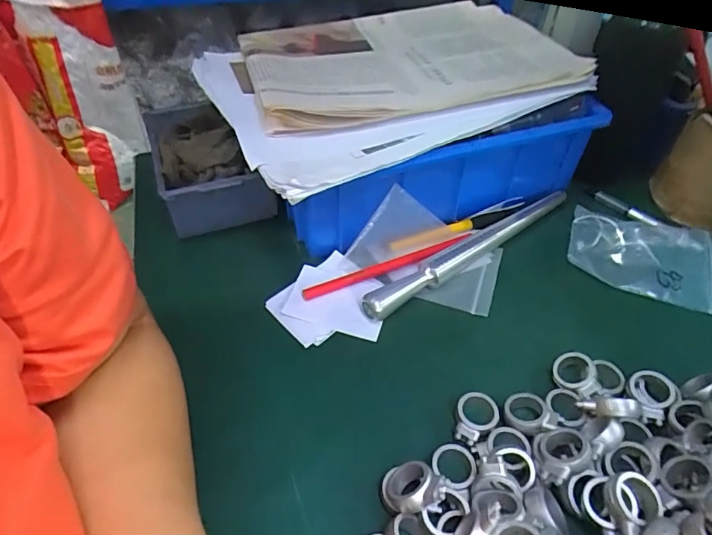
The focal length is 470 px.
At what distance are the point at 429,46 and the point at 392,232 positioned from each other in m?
0.234

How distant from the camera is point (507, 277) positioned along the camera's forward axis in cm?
38.7

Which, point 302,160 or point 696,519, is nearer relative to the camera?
point 696,519

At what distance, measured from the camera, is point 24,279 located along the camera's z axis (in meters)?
0.164

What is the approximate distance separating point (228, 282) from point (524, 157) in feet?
0.881

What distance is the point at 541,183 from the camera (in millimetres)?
432

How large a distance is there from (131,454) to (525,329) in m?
0.265

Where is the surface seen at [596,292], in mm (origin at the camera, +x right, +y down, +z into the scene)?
(192, 20, 377)

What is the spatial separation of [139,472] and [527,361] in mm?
245

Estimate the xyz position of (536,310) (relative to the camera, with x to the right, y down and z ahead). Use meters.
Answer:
(0.138, 0.033, 0.362)

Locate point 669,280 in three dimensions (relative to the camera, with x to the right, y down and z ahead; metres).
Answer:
(0.245, 0.010, 0.368)

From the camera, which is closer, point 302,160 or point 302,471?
point 302,471

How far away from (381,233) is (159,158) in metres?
0.214

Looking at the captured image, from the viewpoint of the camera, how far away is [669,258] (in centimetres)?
38.9

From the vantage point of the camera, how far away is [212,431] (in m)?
0.294

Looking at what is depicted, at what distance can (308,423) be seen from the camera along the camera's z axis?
29.8 cm

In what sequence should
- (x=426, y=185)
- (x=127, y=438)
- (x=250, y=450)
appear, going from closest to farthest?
(x=127, y=438) < (x=250, y=450) < (x=426, y=185)

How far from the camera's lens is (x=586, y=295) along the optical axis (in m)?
0.374

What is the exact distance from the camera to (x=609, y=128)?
15.68 inches

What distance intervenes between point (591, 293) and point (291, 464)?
0.264 meters

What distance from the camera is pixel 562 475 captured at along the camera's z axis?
255mm

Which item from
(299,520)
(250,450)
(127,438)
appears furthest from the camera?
(250,450)

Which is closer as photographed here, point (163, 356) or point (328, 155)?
point (163, 356)
